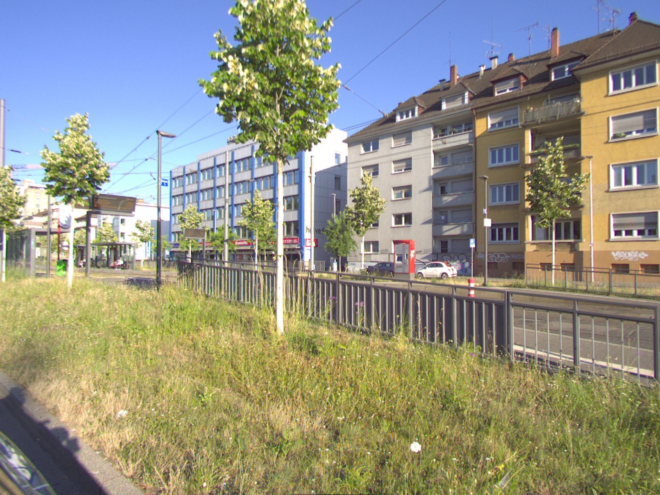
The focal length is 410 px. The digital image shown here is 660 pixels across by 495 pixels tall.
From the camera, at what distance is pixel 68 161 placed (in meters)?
12.1

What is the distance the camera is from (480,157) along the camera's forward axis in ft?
122

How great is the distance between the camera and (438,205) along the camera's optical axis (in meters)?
40.0

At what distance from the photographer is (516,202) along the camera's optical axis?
3507 cm

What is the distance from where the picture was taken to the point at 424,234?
134 ft

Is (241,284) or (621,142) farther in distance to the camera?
(621,142)

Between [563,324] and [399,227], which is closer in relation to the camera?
[563,324]

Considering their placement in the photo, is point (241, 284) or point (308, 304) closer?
point (308, 304)

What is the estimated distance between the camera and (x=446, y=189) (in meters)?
42.8

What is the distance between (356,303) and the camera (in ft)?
22.0

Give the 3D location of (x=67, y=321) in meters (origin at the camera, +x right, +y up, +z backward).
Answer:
(-5.48, -1.50, -8.66)

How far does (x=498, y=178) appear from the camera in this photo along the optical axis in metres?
36.0

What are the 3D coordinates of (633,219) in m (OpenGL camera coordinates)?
(20.41, 1.81, -27.42)

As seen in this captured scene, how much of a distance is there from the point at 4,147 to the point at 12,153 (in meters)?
0.42

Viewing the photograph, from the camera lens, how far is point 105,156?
13.6 metres

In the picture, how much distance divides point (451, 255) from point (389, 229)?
7480 millimetres

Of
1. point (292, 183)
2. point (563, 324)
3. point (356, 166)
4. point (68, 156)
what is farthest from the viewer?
point (292, 183)

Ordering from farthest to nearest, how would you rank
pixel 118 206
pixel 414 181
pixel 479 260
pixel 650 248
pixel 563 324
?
pixel 414 181 > pixel 479 260 > pixel 650 248 > pixel 118 206 > pixel 563 324

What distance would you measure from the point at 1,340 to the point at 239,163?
59.2m

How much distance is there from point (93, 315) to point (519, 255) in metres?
33.6

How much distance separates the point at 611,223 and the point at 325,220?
112ft

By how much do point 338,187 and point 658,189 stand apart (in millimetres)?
37993

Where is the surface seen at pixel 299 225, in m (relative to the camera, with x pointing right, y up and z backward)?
(-3.83, 2.67, -52.84)
